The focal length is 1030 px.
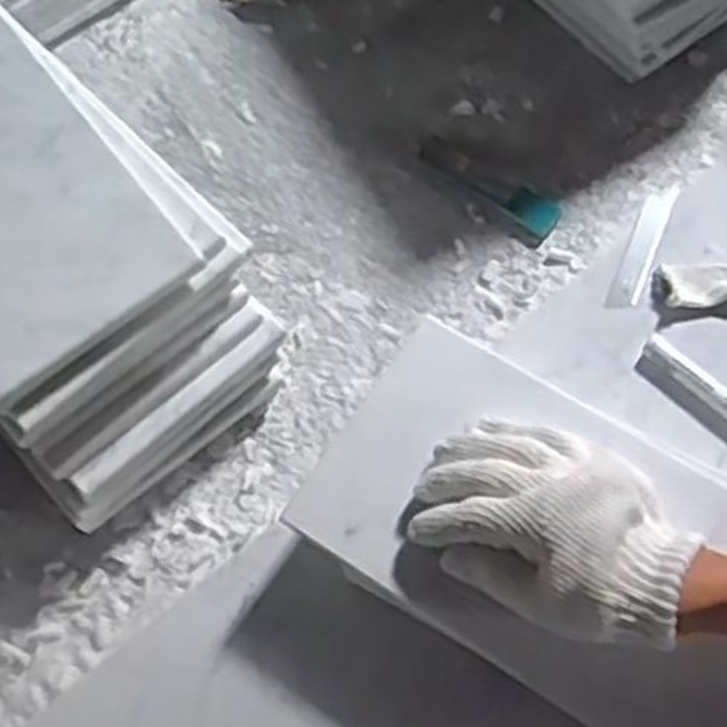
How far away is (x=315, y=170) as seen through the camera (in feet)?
2.528

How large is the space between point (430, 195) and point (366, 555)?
28.9cm

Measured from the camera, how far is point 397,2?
836mm

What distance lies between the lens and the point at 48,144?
61.8 centimetres

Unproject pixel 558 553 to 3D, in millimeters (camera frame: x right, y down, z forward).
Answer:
(99, 97, 520)

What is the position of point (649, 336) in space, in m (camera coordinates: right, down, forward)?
(0.191, -0.018, 0.672)

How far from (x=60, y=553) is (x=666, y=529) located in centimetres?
37.8

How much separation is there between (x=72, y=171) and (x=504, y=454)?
0.955 ft

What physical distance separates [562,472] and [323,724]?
204 mm

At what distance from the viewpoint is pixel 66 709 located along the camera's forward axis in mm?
638

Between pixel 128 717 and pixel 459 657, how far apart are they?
19.8 centimetres

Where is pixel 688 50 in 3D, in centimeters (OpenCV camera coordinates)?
(25.0, -24.1, 76.6)

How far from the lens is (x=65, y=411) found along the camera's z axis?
59.7 centimetres

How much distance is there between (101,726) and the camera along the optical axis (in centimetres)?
62.9

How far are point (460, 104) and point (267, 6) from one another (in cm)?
18.8

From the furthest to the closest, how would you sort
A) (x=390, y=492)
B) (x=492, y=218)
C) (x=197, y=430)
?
1. (x=492, y=218)
2. (x=197, y=430)
3. (x=390, y=492)

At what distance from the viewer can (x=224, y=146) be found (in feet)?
2.604

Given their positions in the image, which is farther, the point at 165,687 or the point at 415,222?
the point at 415,222

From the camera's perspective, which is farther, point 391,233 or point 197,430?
point 391,233

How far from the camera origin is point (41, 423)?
590 millimetres

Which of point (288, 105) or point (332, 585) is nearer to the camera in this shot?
point (332, 585)

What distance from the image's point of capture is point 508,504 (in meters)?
0.531

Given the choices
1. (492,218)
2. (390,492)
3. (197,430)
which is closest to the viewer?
(390,492)
